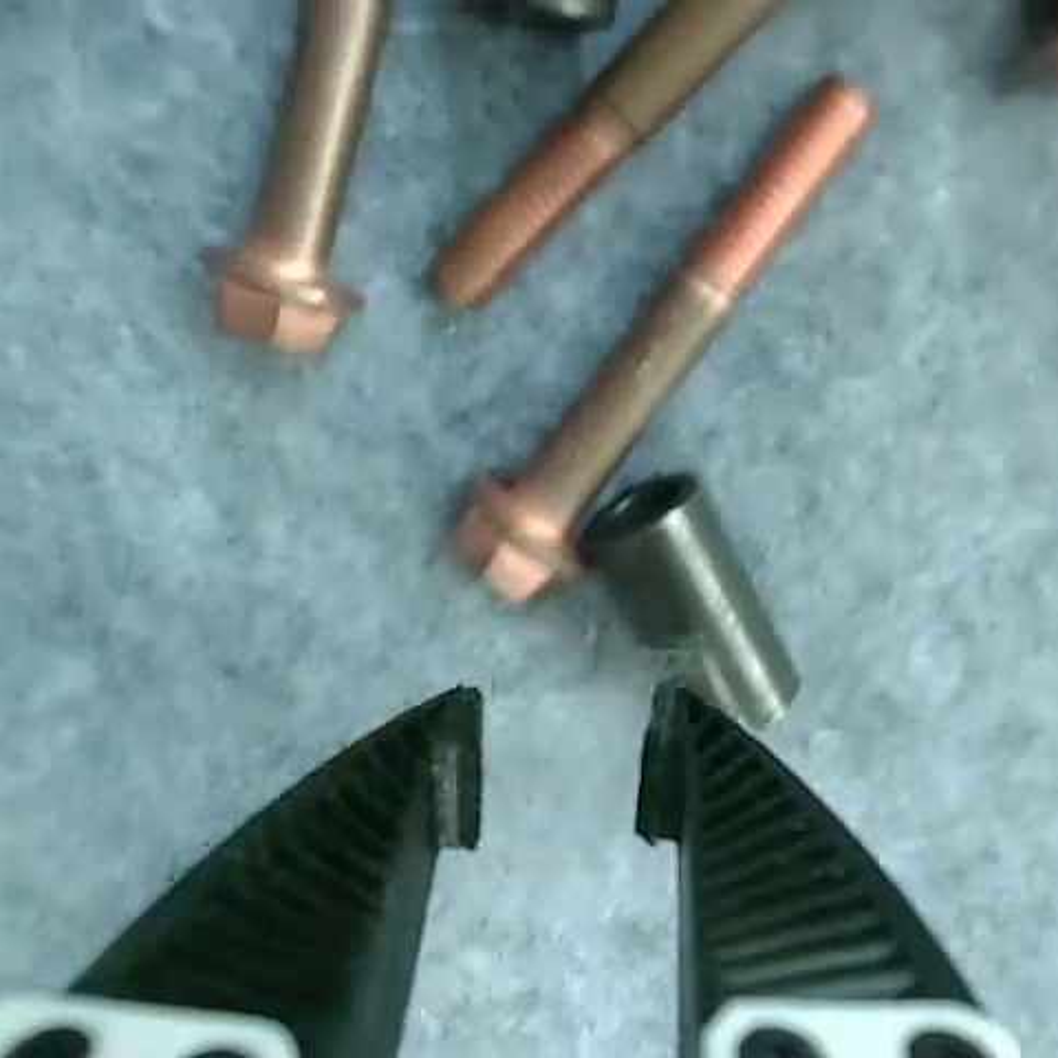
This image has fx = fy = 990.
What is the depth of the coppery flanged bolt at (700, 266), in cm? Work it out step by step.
Real size ≈ 7.4 cm
Edges: (492, 583), (822, 82)
Size in the image = √((822 - 492)² + (583 - 82)²) = 600 px
Distance from the camera = focal length · real size / size in the image = 990 · 7.4 / 600 = 12.2 cm
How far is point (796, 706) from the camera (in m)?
0.152
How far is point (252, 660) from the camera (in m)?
0.147
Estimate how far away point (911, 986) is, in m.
0.079
